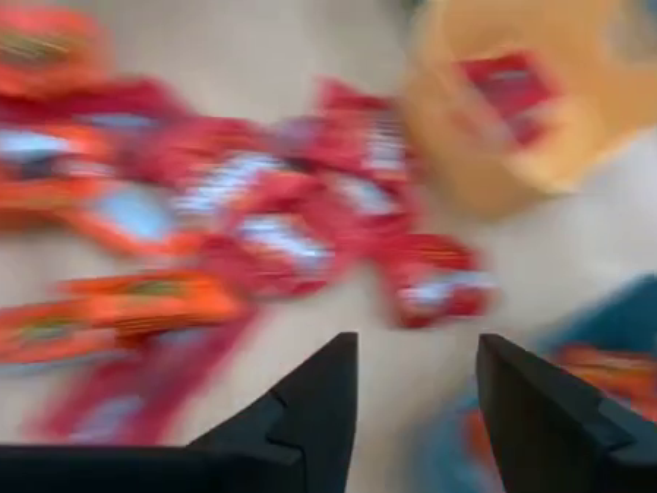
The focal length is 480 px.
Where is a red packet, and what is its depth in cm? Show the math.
Location: (439, 287)
Edge pixels: (422, 235), (449, 316)
Size in pixels = sqrt((449 - 422)**2 + (316 - 235)**2) = 85 px
True size ~ 5.6 cm
Depth = focal length * true size / size in pixels = 480 * 5.6 / 85 = 31.6 cm
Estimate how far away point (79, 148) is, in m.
0.23
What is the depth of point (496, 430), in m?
0.09
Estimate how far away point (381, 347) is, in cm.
28.6
